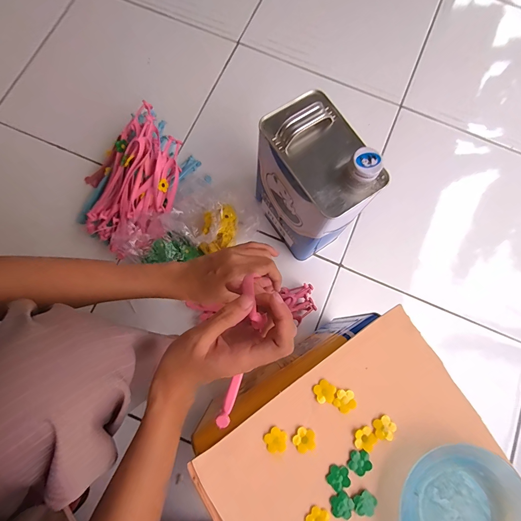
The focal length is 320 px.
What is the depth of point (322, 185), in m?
0.461
